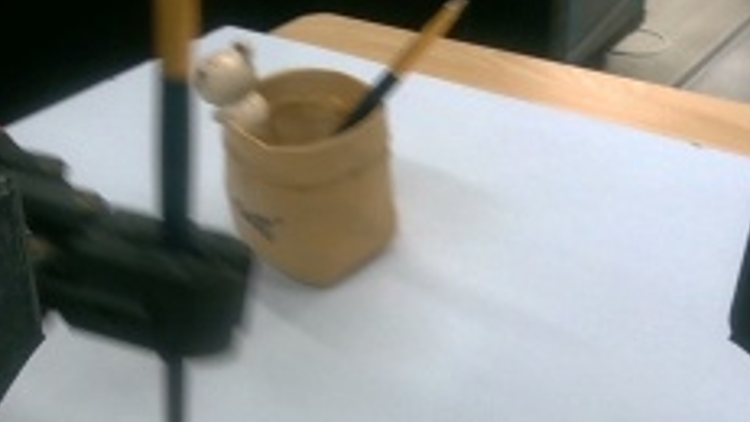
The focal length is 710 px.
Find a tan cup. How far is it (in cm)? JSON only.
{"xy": [306, 173], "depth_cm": 29.1}
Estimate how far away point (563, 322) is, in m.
0.294
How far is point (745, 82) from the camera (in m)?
1.866
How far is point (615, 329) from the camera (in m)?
0.288
